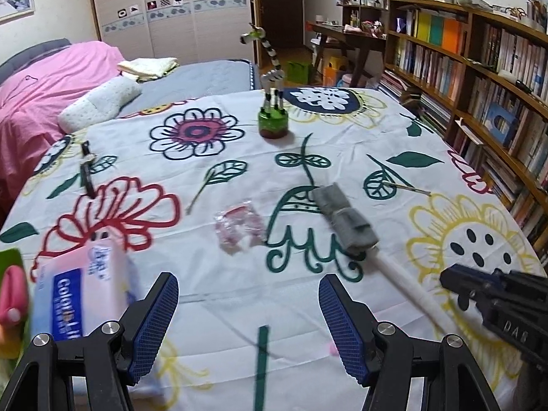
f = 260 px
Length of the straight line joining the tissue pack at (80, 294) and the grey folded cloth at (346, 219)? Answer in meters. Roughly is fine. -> Roughly 0.23 m.
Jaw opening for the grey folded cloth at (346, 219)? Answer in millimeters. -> It's about 31 mm across.
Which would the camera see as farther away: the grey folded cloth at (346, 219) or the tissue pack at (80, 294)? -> The grey folded cloth sits farther back.
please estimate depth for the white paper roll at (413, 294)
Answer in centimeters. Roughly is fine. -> Somewhere near 19 cm.
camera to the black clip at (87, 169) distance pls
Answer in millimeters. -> About 319 mm from the camera.
